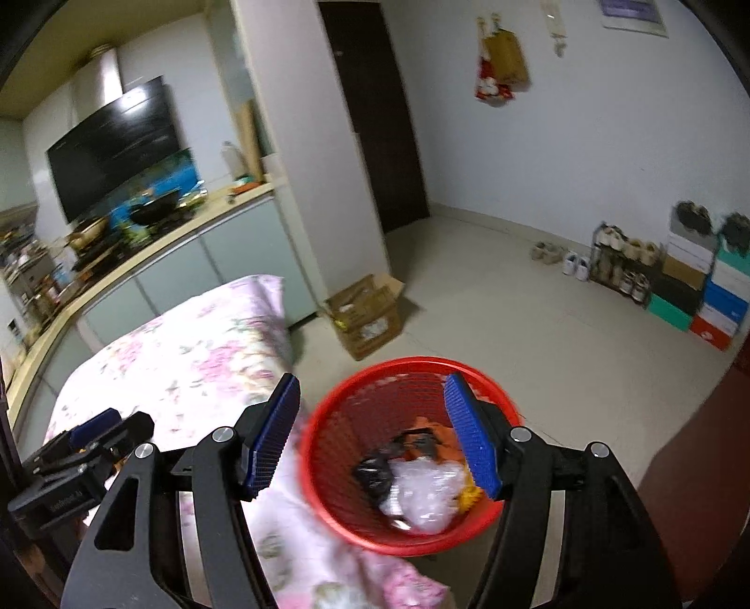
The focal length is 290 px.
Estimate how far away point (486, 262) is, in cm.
163.2
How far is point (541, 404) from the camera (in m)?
0.853
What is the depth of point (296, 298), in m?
1.458
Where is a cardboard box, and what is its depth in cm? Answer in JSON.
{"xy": [363, 314], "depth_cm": 117.0}
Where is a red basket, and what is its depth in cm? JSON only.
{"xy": [378, 402], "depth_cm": 32.3}
